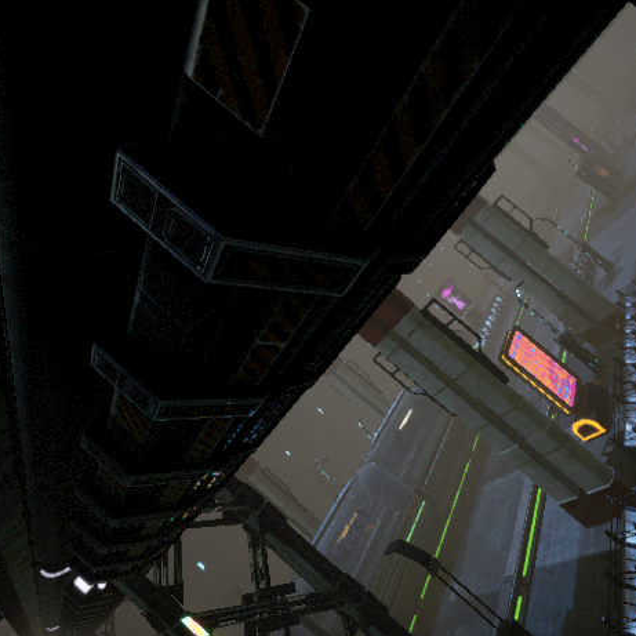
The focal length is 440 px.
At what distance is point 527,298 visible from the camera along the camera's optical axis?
4265 cm

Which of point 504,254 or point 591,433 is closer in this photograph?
point 591,433

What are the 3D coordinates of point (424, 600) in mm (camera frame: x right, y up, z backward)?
(5123, -13553, -20997)

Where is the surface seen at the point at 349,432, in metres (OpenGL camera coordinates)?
(3.32, -11.73, -44.98)

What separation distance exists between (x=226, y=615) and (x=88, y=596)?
329 centimetres

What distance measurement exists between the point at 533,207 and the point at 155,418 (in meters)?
83.7

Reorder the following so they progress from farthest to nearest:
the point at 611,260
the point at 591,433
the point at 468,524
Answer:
the point at 611,260, the point at 468,524, the point at 591,433

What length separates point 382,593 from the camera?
19.2m

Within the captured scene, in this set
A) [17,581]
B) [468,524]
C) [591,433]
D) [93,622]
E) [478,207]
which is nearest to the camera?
[17,581]

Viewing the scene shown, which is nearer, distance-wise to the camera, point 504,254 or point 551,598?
point 551,598

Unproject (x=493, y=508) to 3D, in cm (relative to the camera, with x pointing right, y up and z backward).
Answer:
(885, -960, -2201)

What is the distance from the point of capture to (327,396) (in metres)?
46.7

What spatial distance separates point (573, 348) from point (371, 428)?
1154 inches

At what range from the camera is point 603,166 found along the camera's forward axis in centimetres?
4199

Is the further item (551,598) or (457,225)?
(457,225)

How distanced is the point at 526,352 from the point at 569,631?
23.7 meters

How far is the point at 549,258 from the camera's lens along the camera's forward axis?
21109 millimetres

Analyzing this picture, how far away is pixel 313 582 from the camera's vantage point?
10.4 metres

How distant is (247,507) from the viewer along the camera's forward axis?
10.0 meters

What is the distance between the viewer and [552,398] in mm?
17301

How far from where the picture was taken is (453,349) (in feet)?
44.6

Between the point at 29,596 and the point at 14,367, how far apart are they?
43.6 ft

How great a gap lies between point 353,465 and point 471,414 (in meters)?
30.9
